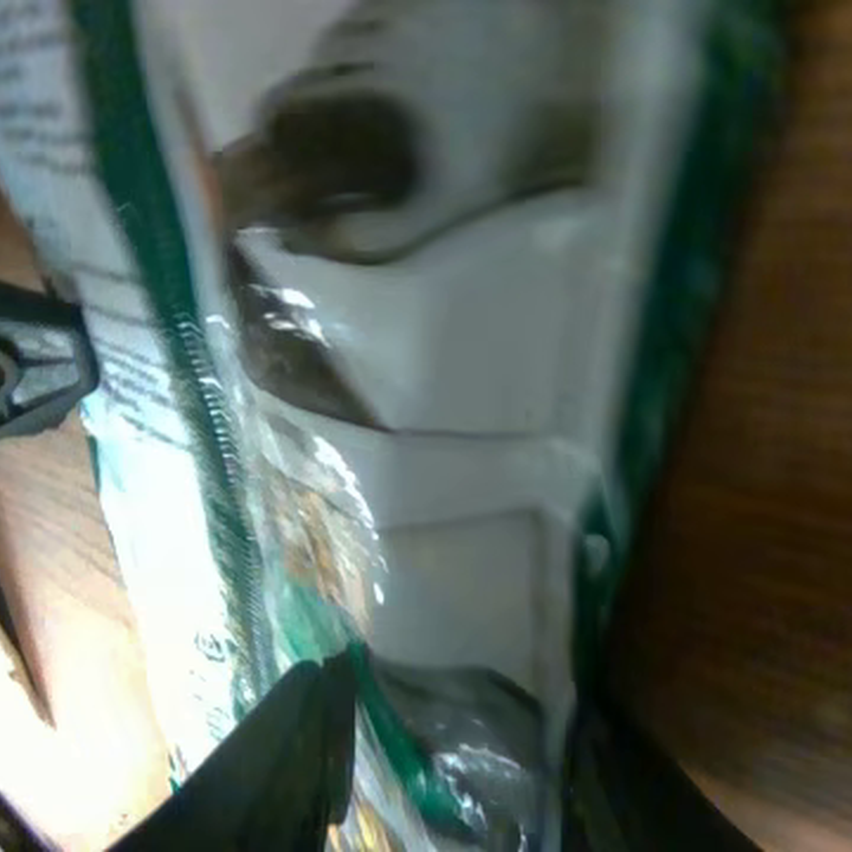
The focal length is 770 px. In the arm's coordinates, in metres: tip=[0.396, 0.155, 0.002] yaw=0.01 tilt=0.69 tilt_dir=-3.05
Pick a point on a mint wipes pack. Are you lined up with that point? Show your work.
Mint wipes pack: pixel (379, 202)
Going straight down, the gripper lands at: (441, 705)
Gap right in the image ≈ -0.013 m
Gap up in the image ≈ 0.058 m
Image right, in the arm's axes = (cos(yaw), sin(yaw)) = (cos(0.01), sin(0.01)) = (1.000, 0.010)
Image up, in the arm's axes = (-sin(yaw), cos(yaw)) = (-0.010, 1.000)
Move = gap right · image right + gap up · image up = -0.013 · (1.000, 0.010) + 0.058 · (-0.010, 1.000) = (-0.014, 0.058) m
Goal = tip + move = (0.396, 0.155) + (-0.014, 0.058) = (0.382, 0.213) m
Distance to move = √((-0.014)² + 0.058²) = 0.060 m
Lined up (within 0.02 m)? 0.060 ≥ 0.02, so no
